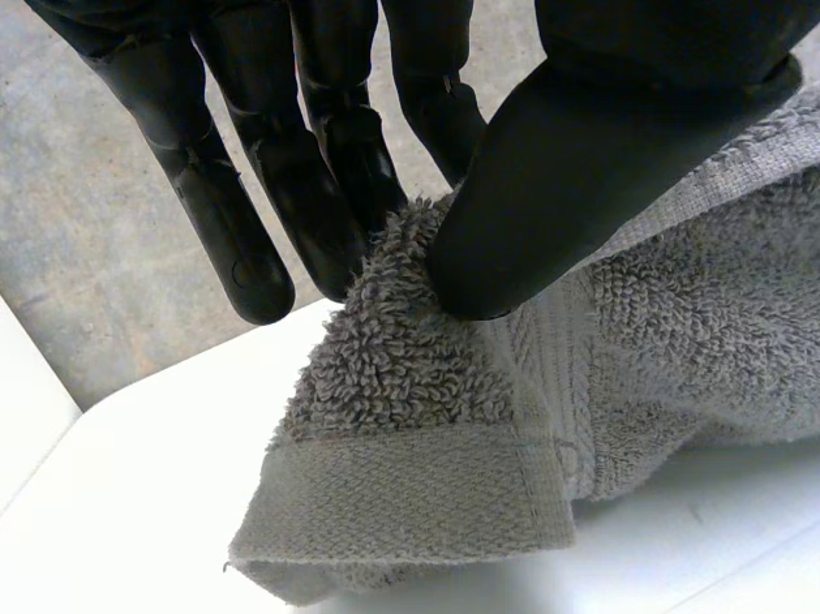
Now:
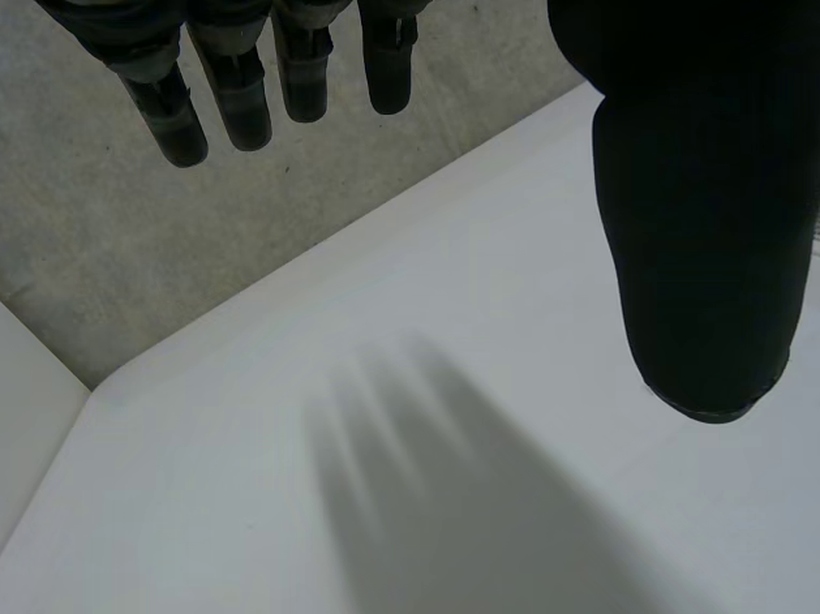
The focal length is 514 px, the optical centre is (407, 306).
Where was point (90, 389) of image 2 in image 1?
[82, 409]
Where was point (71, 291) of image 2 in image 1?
[82, 307]
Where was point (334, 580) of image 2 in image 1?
out of view
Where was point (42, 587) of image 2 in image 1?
out of view
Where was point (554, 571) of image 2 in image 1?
out of view
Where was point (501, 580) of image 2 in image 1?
out of view
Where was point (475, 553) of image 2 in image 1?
out of view
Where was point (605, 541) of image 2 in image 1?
out of view
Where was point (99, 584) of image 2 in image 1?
out of view
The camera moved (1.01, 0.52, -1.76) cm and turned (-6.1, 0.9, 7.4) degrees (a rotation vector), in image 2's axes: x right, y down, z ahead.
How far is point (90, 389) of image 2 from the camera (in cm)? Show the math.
Match in image 1: (82, 409)
Lens distortion: small
Without the rotation = (82, 409) rotated by (6.1, -0.9, -7.4) degrees = (90, 395)
Disparity in y = 395 - 389 = 6 px, too small to triangulate
Depth by eye ≈ 64.1 cm
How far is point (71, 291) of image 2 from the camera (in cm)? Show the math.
Match in image 1: (82, 307)
Lens distortion: small
Without the rotation = (82, 307) rotated by (6.1, -0.9, -7.4) degrees = (70, 295)
Disparity in y = 295 - 291 = 4 px, too small to triangulate
Depth by eye ≈ 60.2 cm
